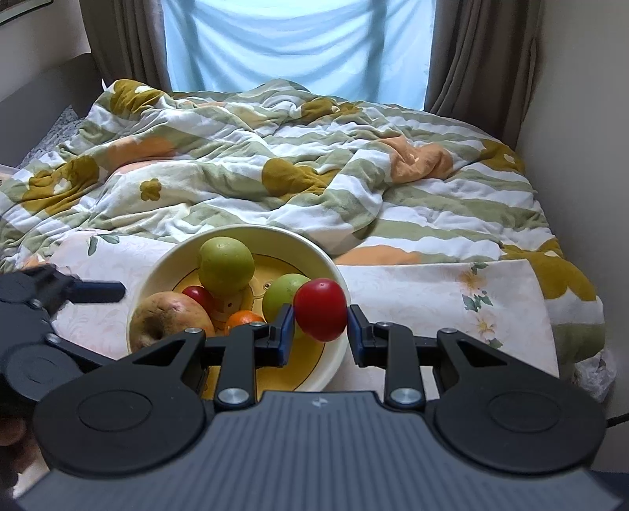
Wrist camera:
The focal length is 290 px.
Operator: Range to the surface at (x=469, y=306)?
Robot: Somewhere near 10.6 inches.
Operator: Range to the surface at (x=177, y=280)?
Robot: Somewhere near 10.7 inches.
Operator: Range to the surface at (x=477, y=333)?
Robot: Somewhere near 9.7 inches.
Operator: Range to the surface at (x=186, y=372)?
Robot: Somewhere near 2.6 inches.
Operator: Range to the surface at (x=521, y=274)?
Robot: Somewhere near 11.0 inches.
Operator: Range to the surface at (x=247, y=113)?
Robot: Somewhere near 34.8 inches.
